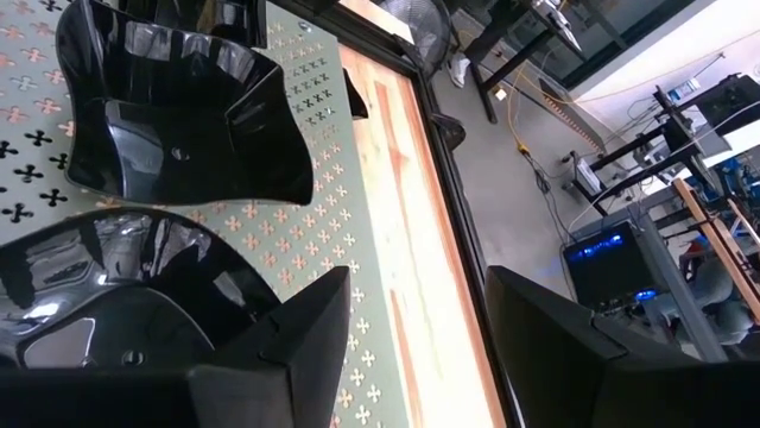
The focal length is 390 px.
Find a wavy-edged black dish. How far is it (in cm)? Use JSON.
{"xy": [178, 119], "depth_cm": 17.7}
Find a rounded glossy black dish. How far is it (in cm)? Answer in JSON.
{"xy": [113, 297], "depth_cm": 12.6}
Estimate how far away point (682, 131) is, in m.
3.097
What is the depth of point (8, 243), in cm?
10.3
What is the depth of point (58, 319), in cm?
11.5
